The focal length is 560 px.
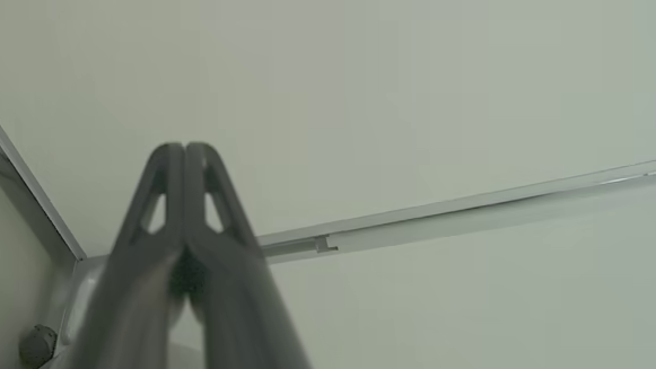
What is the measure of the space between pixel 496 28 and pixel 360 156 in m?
0.25

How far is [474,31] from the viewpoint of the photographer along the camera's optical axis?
73.3cm

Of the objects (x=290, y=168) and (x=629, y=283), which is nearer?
(x=290, y=168)

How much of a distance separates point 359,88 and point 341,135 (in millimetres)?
82

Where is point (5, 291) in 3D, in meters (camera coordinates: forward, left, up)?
(0.796, 0.499, -0.175)

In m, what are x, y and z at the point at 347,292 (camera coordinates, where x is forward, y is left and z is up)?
(1.049, -0.030, -0.194)

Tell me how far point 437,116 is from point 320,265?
34.2 centimetres

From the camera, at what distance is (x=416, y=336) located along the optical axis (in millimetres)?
1138

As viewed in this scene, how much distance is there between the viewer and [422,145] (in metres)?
0.85

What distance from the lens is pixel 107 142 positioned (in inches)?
30.50

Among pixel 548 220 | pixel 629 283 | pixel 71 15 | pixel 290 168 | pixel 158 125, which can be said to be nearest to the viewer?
pixel 71 15

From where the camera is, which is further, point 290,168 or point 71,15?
point 290,168

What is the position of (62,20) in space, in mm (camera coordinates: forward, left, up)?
(638, 335, 209)

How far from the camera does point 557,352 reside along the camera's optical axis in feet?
3.90

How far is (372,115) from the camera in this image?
0.80 metres

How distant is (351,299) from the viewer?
1062 millimetres

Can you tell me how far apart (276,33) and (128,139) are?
27.5cm

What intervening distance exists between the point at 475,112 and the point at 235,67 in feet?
1.11

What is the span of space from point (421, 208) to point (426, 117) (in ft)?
0.57

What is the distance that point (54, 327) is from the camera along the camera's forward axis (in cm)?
91.6

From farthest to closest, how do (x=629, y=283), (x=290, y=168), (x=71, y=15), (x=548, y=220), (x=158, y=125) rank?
(x=629, y=283) > (x=548, y=220) > (x=290, y=168) > (x=158, y=125) > (x=71, y=15)

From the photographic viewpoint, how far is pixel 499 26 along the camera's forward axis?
0.73 meters
